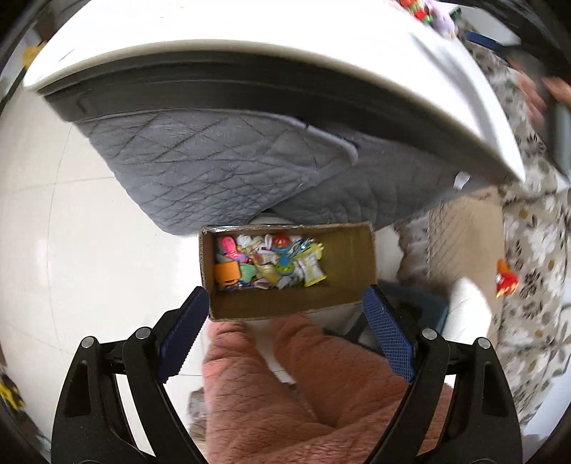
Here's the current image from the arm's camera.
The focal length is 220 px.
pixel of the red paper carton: not in frame
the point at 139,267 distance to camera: 27.0 inches
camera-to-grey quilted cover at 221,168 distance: 11.8 inches
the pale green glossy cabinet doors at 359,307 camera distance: no pale green glossy cabinet doors visible
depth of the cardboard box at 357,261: 21.9 inches
